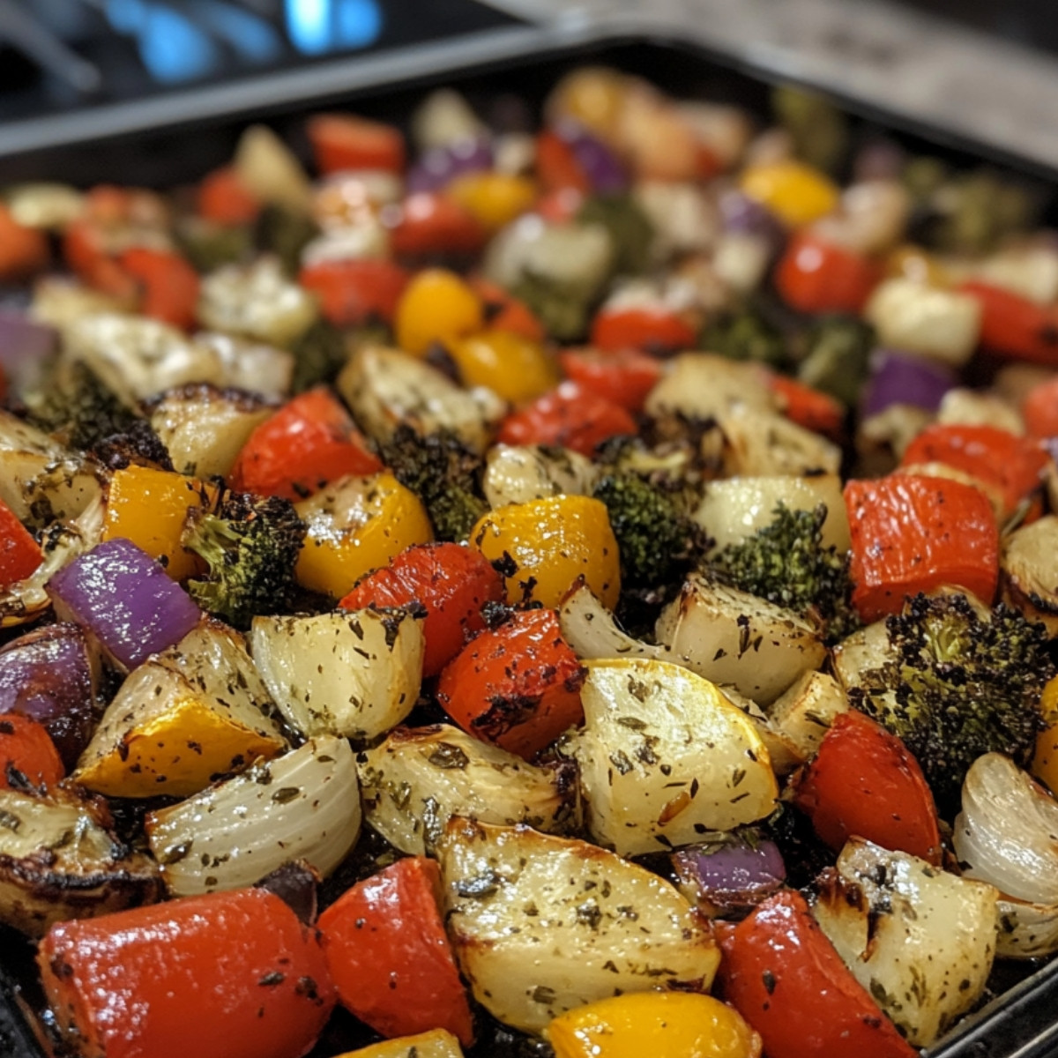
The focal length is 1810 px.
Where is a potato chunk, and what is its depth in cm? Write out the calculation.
Position in the image: (562, 922)
Edges: (445, 890), (716, 964)
Apparent size = sqrt((716 - 445)^2 + (964 - 890)^2) = 281 px
Actual size: about 4.9 cm
Depth = focal length * actual size / apparent size = 1810 * 4.9 / 281 = 31.6 cm
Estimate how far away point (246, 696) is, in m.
0.34
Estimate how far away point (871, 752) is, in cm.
33.7
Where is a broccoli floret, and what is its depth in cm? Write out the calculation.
Position in the image: (957, 687)
Edges: (941, 811), (980, 610)
Apparent size = sqrt((980 - 941)^2 + (811 - 610)^2) = 205 px
Actual size: about 4.0 cm
Depth = focal length * actual size / apparent size = 1810 * 4.0 / 205 = 35.3 cm
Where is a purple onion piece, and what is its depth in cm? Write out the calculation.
Position in the image: (123, 601)
Edges: (60, 569), (186, 634)
Apparent size = sqrt((186 - 60)^2 + (634 - 569)^2) = 142 px
Actual size: about 2.7 cm
Depth = focal length * actual size / apparent size = 1810 * 2.7 / 142 = 34.4 cm
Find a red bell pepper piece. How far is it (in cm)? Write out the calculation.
Position in the image: (397, 953)
Edges: (371, 877), (424, 1031)
Apparent size = sqrt((424 - 371)^2 + (1031 - 877)^2) = 163 px
Actual size: about 2.8 cm
Depth = focal length * actual size / apparent size = 1810 * 2.8 / 163 = 31.1 cm
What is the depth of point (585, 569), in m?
0.37
